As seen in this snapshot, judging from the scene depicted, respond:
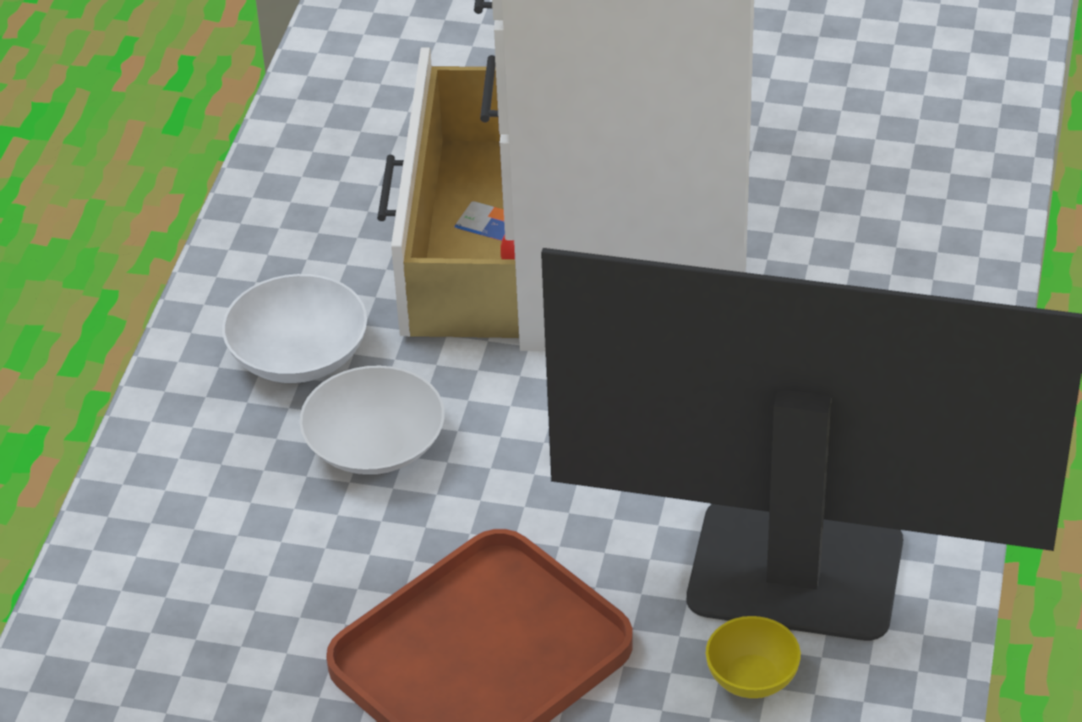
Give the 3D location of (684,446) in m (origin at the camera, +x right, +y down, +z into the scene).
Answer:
(0.150, 0.090, 2.744)

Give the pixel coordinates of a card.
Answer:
(483, 221)

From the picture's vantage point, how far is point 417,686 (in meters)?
2.75

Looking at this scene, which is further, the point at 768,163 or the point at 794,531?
the point at 768,163

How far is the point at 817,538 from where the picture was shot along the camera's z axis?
275.7 cm

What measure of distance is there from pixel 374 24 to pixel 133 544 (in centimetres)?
97.2

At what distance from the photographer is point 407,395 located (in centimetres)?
303.0

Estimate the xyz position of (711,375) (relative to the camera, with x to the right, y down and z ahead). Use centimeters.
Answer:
(17.3, 1.5, 266.3)

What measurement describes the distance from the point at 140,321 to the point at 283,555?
1692 mm

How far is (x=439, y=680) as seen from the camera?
2.75 m

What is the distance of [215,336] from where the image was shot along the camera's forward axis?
3.14 metres

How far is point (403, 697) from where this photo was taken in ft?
8.97

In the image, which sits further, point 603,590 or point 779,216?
point 779,216

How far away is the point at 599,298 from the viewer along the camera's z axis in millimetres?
2622

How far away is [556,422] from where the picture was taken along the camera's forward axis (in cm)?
276.0

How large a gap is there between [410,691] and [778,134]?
3.311 feet

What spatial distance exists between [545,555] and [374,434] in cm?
28.7

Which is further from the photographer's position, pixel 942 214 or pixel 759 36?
pixel 759 36
